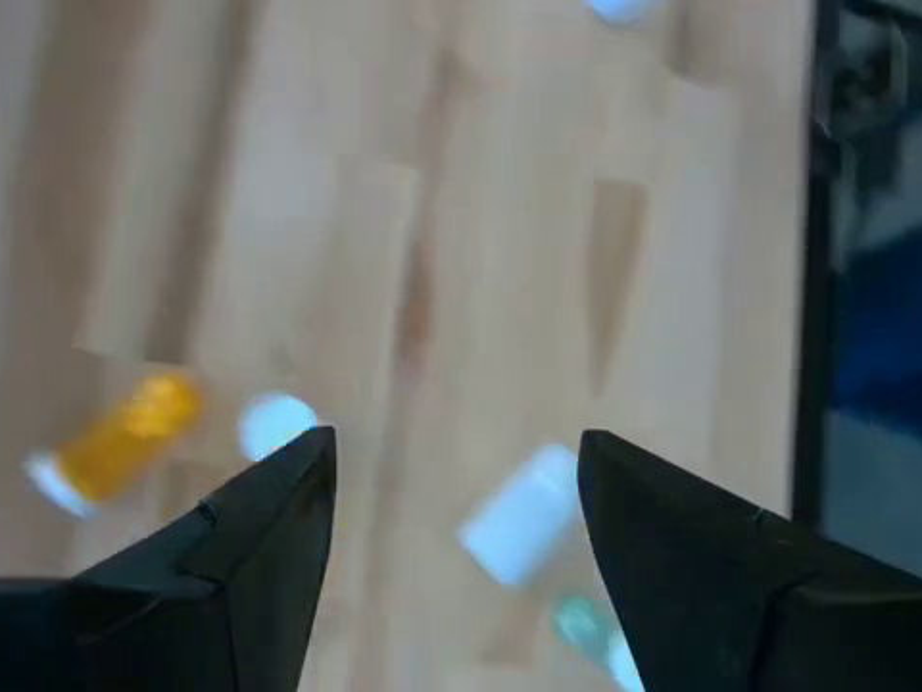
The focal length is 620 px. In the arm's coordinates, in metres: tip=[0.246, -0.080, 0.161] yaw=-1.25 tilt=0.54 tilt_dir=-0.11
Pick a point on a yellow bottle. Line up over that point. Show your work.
Yellow bottle: at (87, 471)
Where the gripper would land: (341, 445)
Gap right in the image ~ -0.102 m
Gap up in the image ~ -0.009 m
Image right, in the arm's axes = (cos(yaw), sin(yaw)) = (cos(-1.25), sin(-1.25)) = (0.315, -0.949)
Image up, in the arm's axes = (-sin(yaw), cos(yaw)) = (0.949, 0.315)
Move = gap right * image right + gap up * image up = -0.102 * (0.315, -0.949) + (-0.009) * (0.949, 0.315) = (-0.041, 0.094) m
Target = tip + move = (0.246, -0.080) + (-0.041, 0.094) = (0.205, 0.014) m
Distance to move = sqrt((-0.041)**2 + 0.094**2) = 0.103 m
Lined up before moving (within 0.02 m)? 0.103 >= 0.02, so no
